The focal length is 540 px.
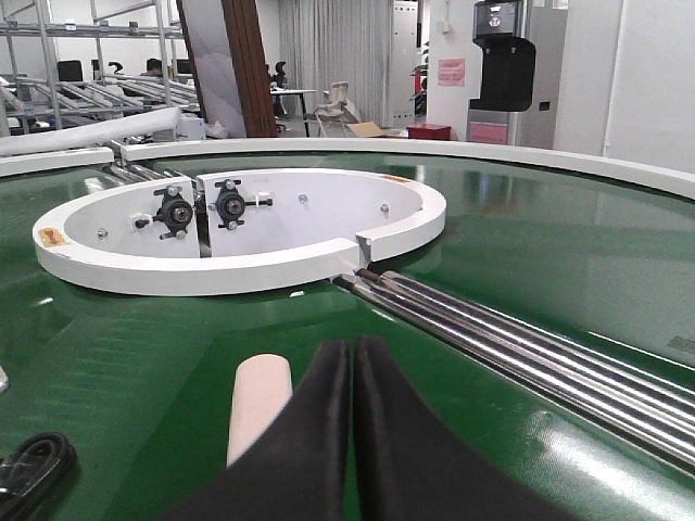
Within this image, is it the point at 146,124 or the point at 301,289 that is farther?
the point at 146,124

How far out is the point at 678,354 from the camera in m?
0.497

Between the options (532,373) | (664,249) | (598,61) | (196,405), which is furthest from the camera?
(598,61)

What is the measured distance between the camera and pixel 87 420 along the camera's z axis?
0.412m

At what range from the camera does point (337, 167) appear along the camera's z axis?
1451mm

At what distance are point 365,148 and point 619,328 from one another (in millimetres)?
1203

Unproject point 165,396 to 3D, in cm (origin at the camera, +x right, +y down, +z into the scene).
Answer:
(-15.0, 12.7, 44.1)

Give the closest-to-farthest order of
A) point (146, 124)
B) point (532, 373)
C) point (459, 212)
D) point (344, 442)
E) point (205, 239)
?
point (344, 442) < point (532, 373) < point (459, 212) < point (205, 239) < point (146, 124)

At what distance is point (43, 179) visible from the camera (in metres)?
1.285

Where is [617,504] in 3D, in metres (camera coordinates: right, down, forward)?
(0.163, 0.160, 0.329)

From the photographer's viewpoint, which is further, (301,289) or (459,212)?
(459,212)

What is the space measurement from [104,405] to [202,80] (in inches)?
81.88

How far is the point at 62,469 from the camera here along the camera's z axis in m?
0.348

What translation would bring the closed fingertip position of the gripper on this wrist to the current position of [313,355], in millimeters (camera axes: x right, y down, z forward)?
(-34, 77, 384)

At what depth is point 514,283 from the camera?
659 millimetres

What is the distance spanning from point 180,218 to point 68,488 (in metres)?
0.740

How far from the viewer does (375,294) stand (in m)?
0.627

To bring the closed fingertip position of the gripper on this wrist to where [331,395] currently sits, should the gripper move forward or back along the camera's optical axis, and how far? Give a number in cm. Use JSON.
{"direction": "back", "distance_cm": 3.0}

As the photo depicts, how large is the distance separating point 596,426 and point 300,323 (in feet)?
0.940

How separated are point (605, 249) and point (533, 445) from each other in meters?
0.479

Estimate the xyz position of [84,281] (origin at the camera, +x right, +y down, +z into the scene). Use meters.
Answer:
(-0.314, 0.048, 0.638)

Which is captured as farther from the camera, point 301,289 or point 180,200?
point 180,200

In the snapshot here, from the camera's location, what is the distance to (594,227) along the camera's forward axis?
878 mm

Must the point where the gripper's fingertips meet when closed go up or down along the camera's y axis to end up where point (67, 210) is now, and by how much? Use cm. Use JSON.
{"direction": "up", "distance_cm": 7.9}

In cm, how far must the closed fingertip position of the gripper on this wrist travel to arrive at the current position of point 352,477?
26.0

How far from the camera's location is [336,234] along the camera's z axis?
44.64 inches

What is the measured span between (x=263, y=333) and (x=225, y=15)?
1.680 meters
